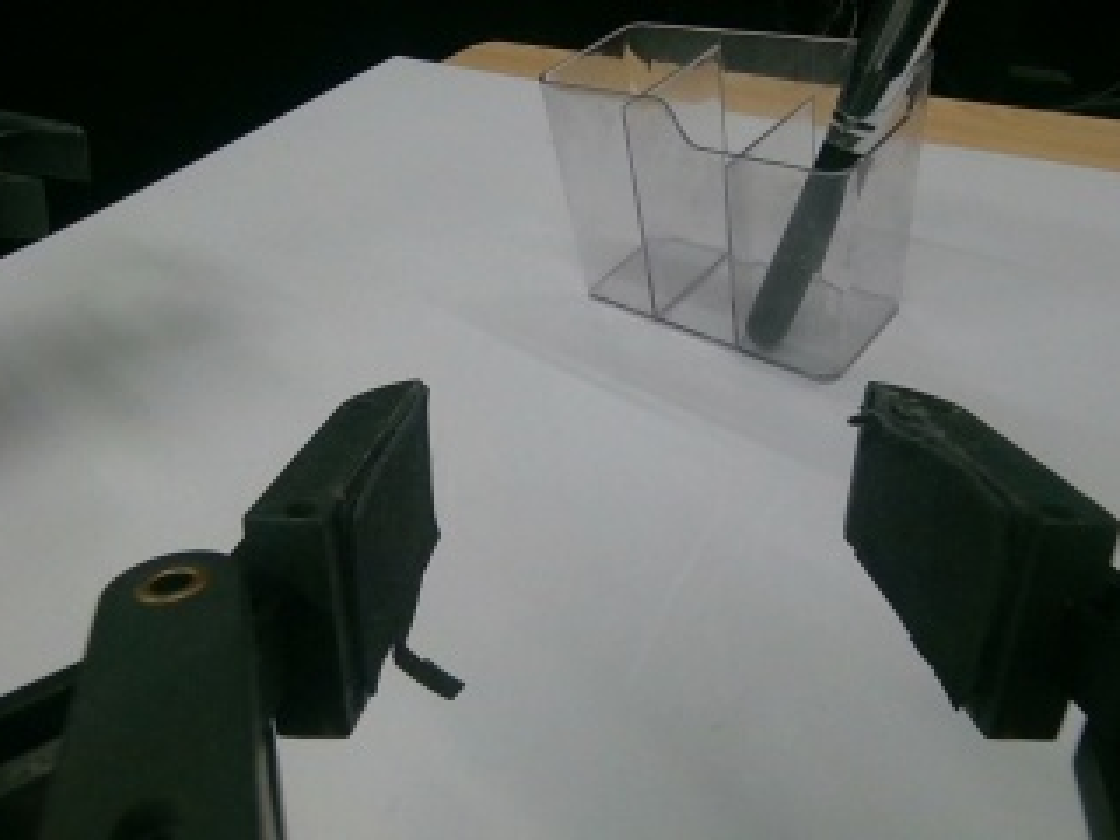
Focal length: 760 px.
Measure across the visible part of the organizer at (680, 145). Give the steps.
True size ≈ 13.1 cm
Opposite edges: (566, 176), (910, 219)
Apparent size = √((910 − 566)² + (219 − 176)²) = 347 px
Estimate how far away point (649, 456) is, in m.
0.28
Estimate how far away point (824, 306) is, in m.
0.26
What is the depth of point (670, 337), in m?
0.32
